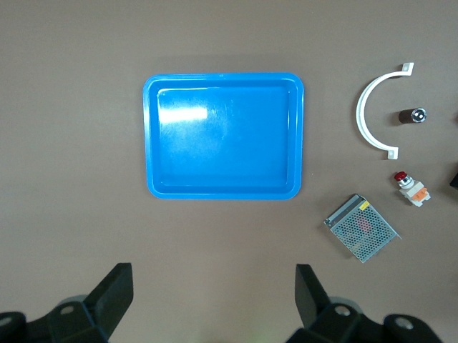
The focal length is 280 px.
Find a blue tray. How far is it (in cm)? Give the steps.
Pixel: (224, 136)
Edges: (144, 136), (303, 136)
Size in the image = 303 − 144 = 159 px
Physical size ≈ 33.6 cm
Distance = focal length × physical size ÷ size in the image = 280 × 33.6 ÷ 159 = 59.2 cm
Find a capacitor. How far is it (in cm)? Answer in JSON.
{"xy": [412, 114], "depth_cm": 54.6}
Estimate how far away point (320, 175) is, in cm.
61.7
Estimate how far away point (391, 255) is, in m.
0.639
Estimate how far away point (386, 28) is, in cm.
56.7
